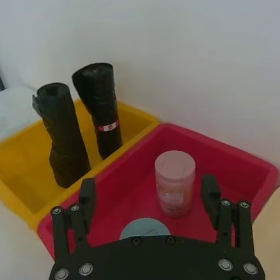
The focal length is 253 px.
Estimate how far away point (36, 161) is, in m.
0.451
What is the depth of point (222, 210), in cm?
14.3
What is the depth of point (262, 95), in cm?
28.5
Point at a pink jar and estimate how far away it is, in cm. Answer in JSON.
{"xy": [175, 181], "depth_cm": 29.6}
